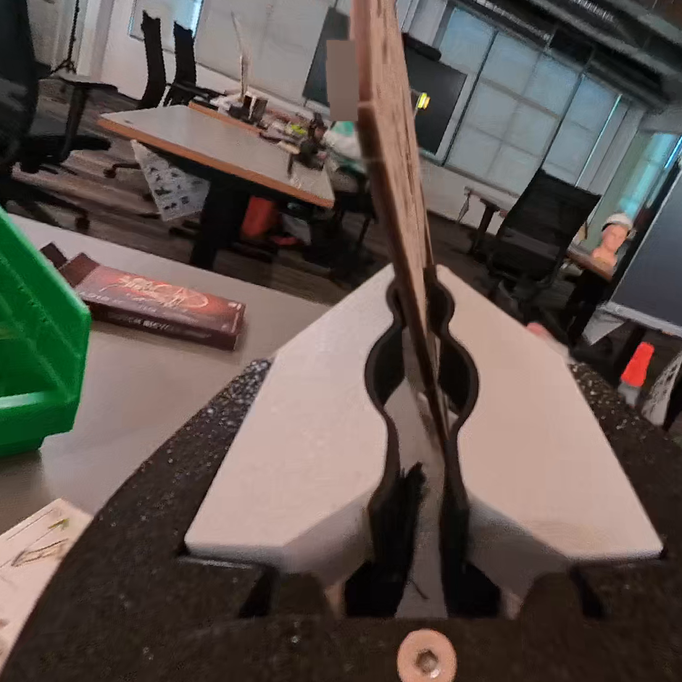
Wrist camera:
estimated depth of the wooden sheet at column 383, row 84 (cm)	7.4
camera depth of pixel column 567, row 413 (cm)	7.9
pixel column 613, row 424-pixel column 408, row 518 closer to camera	pixel column 613, row 424
